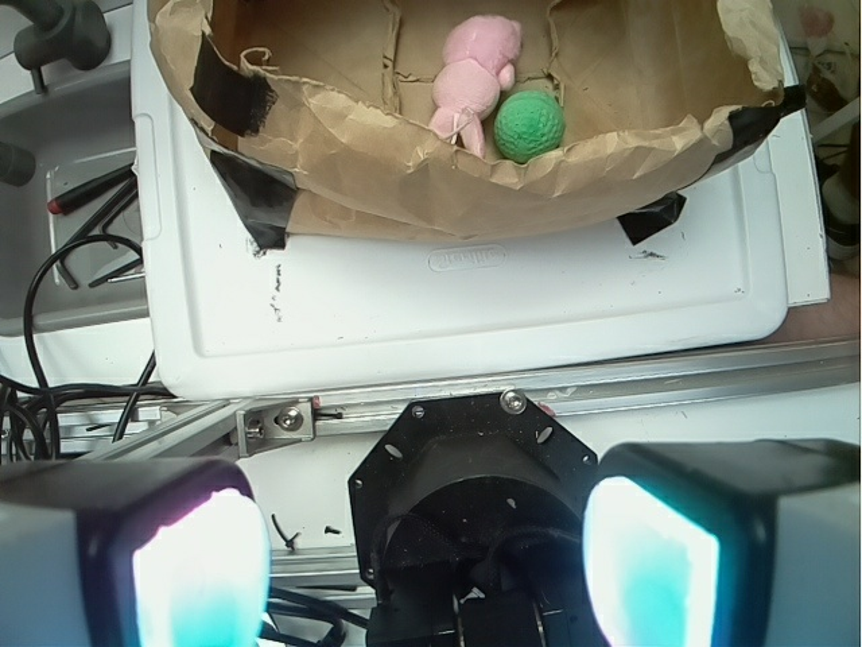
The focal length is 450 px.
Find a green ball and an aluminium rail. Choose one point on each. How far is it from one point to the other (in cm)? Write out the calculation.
Green ball: pixel (528, 127), depth ≈ 24.5 cm
Aluminium rail: pixel (540, 398), depth ≈ 28.7 cm
Gap in the image plane ≈ 15.9 cm
Depth gap = 28.7 - 24.5 = 4.2 cm
Distance = √(gap in the image plane² + depth gap²) = √(15.9² + 4.2²) = 16.4 cm
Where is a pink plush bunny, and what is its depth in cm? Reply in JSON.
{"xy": [476, 72], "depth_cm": 24.1}
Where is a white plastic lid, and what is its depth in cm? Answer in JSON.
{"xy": [473, 310], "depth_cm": 28.5}
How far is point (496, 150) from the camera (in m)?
0.27
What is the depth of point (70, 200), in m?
0.34
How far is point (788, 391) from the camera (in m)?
0.28
